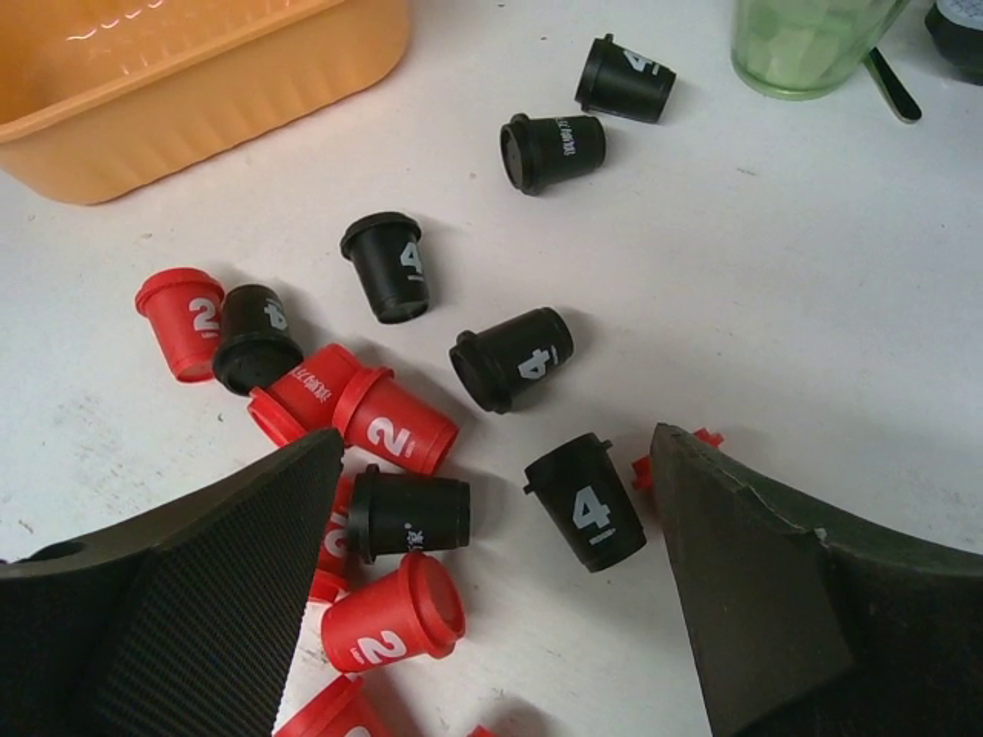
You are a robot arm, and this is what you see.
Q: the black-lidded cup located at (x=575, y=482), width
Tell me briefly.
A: Around 2.7 centimetres across.
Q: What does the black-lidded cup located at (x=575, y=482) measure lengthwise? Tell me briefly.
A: 4.3 centimetres end to end.
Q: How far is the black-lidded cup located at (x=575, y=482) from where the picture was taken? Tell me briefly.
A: About 20.7 centimetres from the camera.
